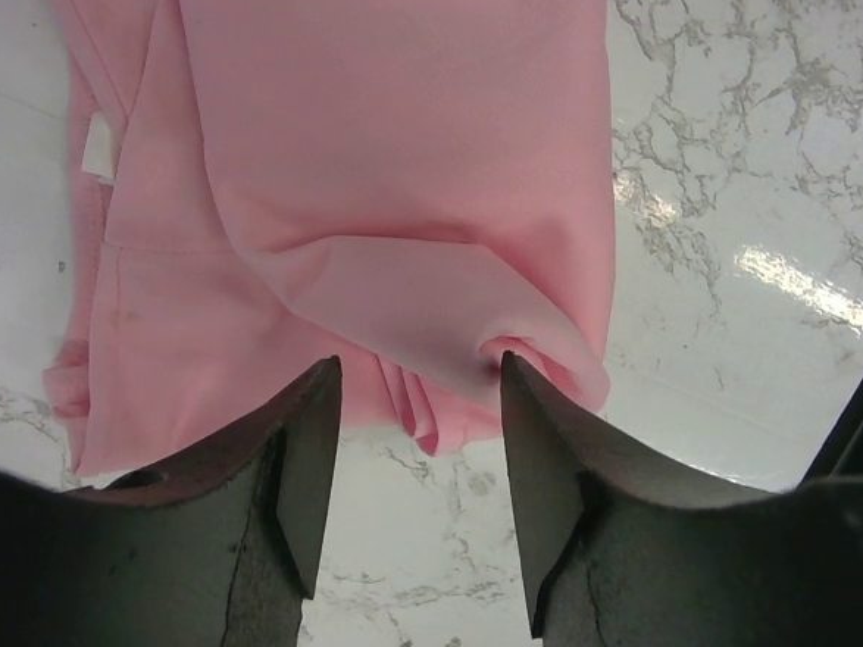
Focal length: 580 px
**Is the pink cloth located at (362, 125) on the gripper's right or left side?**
Left.

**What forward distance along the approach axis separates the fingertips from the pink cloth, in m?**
0.083 meters.

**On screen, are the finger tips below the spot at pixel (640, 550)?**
No.

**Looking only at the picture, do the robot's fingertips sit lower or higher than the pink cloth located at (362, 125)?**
Lower.

